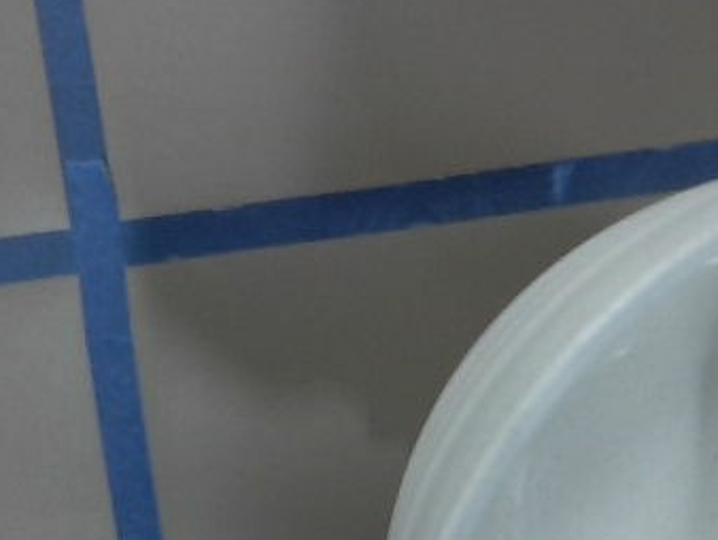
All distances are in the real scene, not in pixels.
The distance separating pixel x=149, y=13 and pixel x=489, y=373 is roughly 10.3 cm.
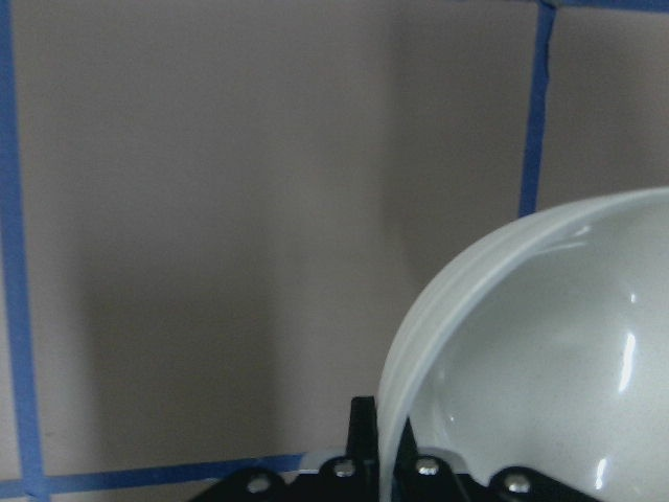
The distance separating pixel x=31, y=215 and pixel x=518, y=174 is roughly 23.2 cm.
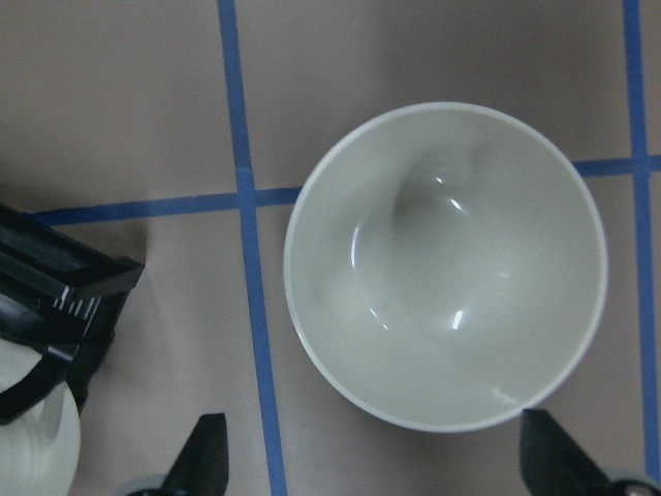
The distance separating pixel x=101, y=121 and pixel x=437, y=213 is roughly 20.6 cm.
